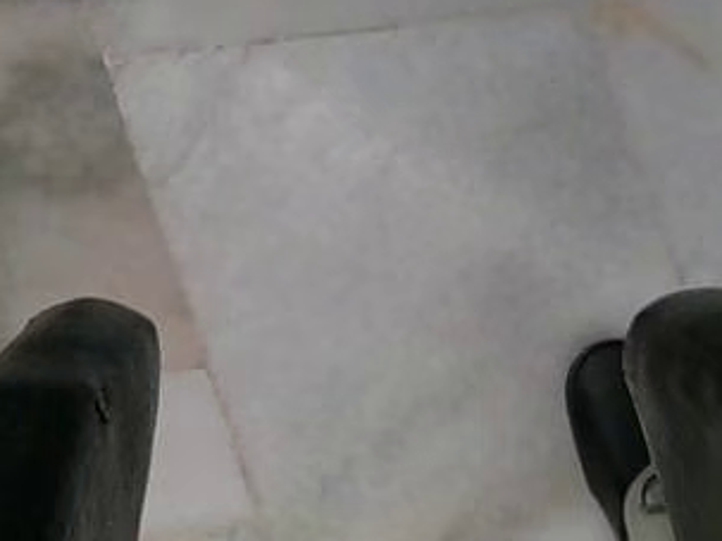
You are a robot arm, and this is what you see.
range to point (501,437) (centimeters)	64.4
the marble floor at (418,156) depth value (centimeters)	65.0
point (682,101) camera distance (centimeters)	62.8
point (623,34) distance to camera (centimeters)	63.2
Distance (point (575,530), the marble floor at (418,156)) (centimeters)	26.6
